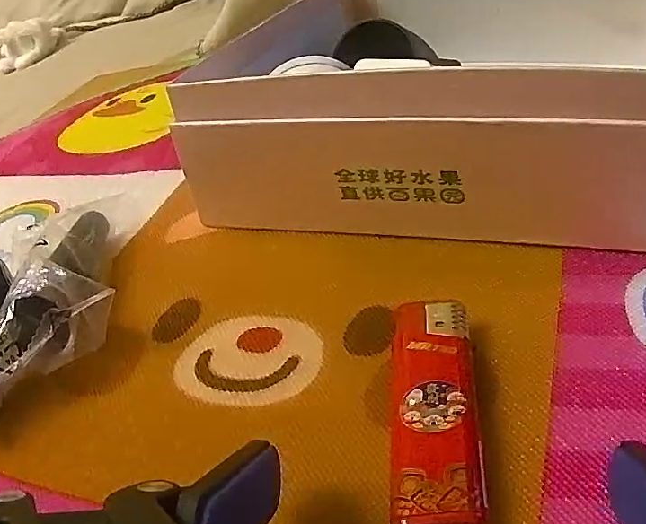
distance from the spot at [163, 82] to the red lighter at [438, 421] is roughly 42.0 cm
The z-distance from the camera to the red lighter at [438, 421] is 16.6 cm.
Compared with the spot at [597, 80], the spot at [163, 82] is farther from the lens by 31.7 cm.
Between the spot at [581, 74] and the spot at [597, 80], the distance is 0.5 cm.
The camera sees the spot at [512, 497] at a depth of 15.4 cm.
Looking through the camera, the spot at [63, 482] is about 19.2 cm away.
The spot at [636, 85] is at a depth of 18.8 cm.
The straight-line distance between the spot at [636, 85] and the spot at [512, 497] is 13.0 cm.
